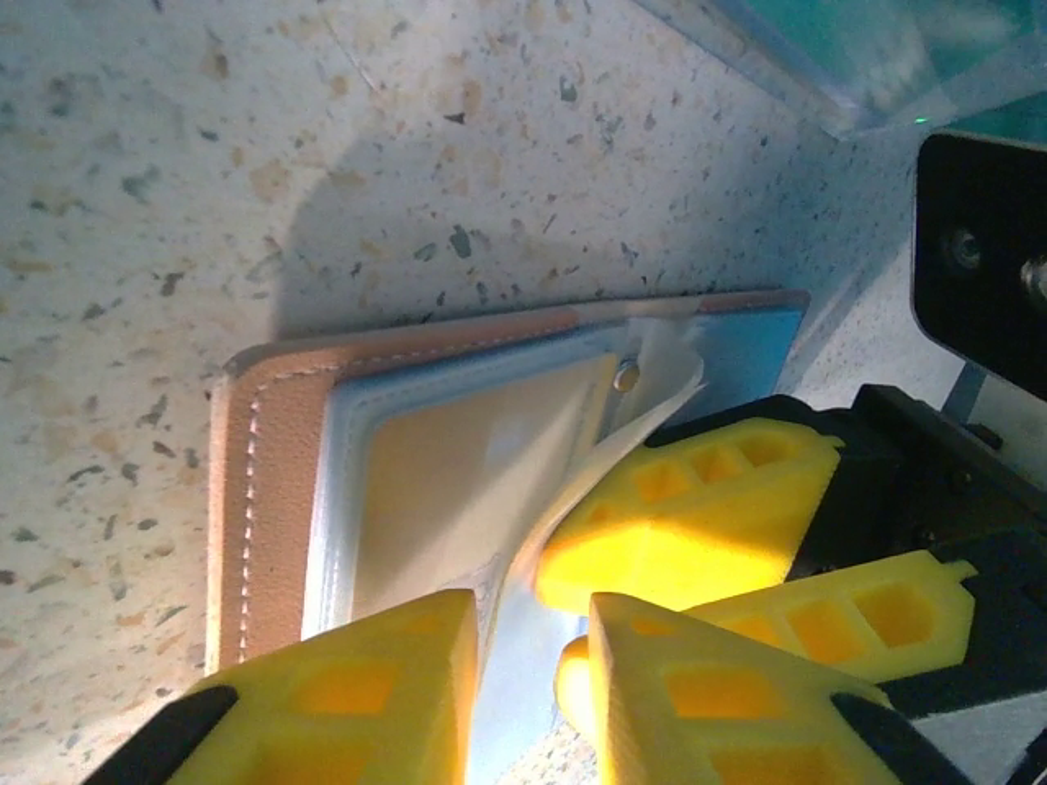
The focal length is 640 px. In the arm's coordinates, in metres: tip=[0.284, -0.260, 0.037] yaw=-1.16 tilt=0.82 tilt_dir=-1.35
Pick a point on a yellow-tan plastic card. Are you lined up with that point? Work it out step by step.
Yellow-tan plastic card: pixel (458, 491)
Where the gripper would land if lowered straight down: (448, 555)
Error right in the image ≈ 0.003 m
Error up in the image ≈ 0.012 m
Image right, in the arm's axes = (cos(yaw), sin(yaw)) = (cos(-1.16), sin(-1.16)) = (0.399, -0.917)
Image up, in the arm's axes = (-sin(yaw), cos(yaw)) = (0.917, 0.399)
Move = error right * image right + error up * image up = 0.003 * (0.399, -0.917) + 0.012 * (0.917, 0.399) = (0.012, 0.002) m
Goal = tip + move = (0.284, -0.260) + (0.012, 0.002) = (0.296, -0.258) m
Distance to move = sqrt(0.012^2 + 0.002^2) = 0.012 m
Lined up (within 0.02 m)? 0.012 < 0.02, so yes
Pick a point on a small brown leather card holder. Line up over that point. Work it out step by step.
Small brown leather card holder: pixel (264, 491)
Where the gripper would land if lowered straight down: (448, 555)
Error right in the image ≈ -0.023 m
Error up in the image ≈ 0.027 m
Image right, in the arm's axes = (cos(yaw), sin(yaw)) = (cos(-1.16), sin(-1.16)) = (0.399, -0.917)
Image up, in the arm's axes = (-sin(yaw), cos(yaw)) = (0.917, 0.399)
Move = error right * image right + error up * image up = -0.023 * (0.399, -0.917) + 0.027 * (0.917, 0.399) = (0.016, 0.032) m
Goal = tip + move = (0.284, -0.260) + (0.016, 0.032) = (0.300, -0.228) m
Distance to move = sqrt(0.016^2 + 0.032^2) = 0.036 m
Lined up before moving (within 0.02 m)? 0.036 >= 0.02, so no
